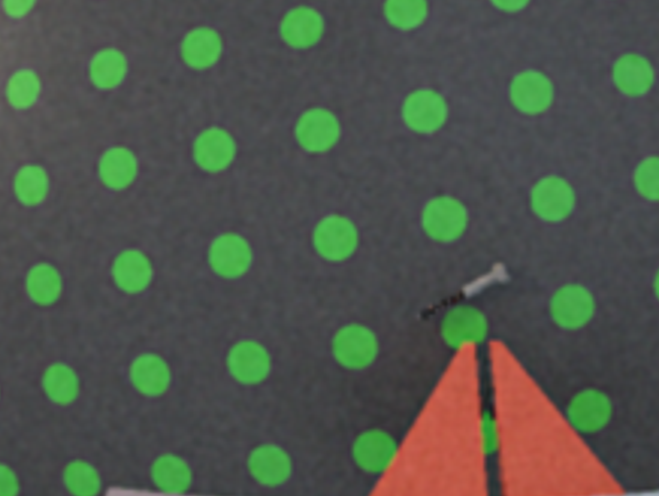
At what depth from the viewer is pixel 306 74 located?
0.199 m

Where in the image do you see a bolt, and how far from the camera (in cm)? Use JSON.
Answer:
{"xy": [467, 291], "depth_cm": 19.0}

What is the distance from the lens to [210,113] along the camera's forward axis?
0.203 meters

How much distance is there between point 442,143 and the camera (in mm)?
194

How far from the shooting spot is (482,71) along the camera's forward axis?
0.193 metres

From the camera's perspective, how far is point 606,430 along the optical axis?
189 mm
